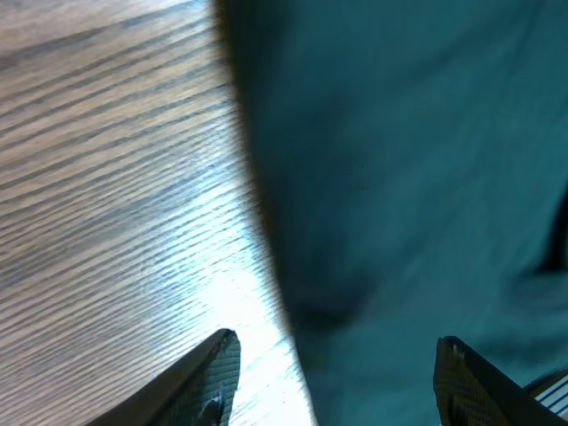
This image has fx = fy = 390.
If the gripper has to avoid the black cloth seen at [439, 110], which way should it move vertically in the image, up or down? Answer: down
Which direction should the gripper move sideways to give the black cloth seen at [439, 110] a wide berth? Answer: left
